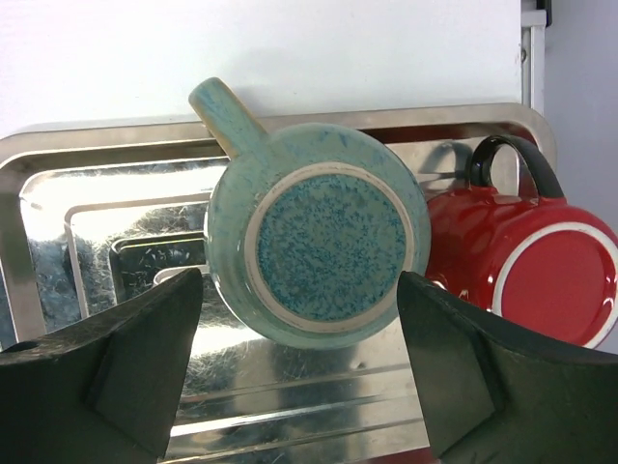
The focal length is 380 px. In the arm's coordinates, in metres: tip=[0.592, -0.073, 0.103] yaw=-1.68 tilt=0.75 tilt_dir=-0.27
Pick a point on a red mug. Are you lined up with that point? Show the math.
Red mug: pixel (533, 260)
Spot straight below the gripper: (297, 274)
Gap right in the image: about 0.106 m
Gap up in the image: about 0.003 m
Image right, in the arm's axes = (cos(yaw), sin(yaw)) = (cos(-1.68), sin(-1.68)) = (-0.109, -0.994)
Image up, in the arm's axes = (-sin(yaw), cos(yaw)) = (0.994, -0.109)
Move = gap right * image right + gap up * image up = 0.106 * (-0.109, -0.994) + 0.003 * (0.994, -0.109) = (-0.009, -0.106) m
New position = tip + move = (0.592, -0.073) + (-0.009, -0.106) = (0.583, -0.179) m
Length of the move = sqrt((-0.009)^2 + (-0.106)^2) = 0.106 m
Lined up (within 0.02 m)? 0.106 >= 0.02, so no
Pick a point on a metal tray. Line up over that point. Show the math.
Metal tray: pixel (103, 205)
Spot straight below the gripper: (297, 274)
Gap right in the image: about -0.102 m
Gap up in the image: about 0.023 m
Image right, in the arm's axes = (cos(yaw), sin(yaw)) = (cos(-1.68), sin(-1.68)) = (-0.109, -0.994)
Image up, in the arm's axes = (-sin(yaw), cos(yaw)) = (0.994, -0.109)
Move = gap right * image right + gap up * image up = -0.102 * (-0.109, -0.994) + 0.023 * (0.994, -0.109) = (0.034, 0.099) m
New position = tip + move = (0.592, -0.073) + (0.034, 0.099) = (0.626, 0.026) m
Length of the move = sqrt(0.034^2 + 0.099^2) = 0.105 m
Lined up before the move (within 0.02 m)? 0.105 >= 0.02, so no
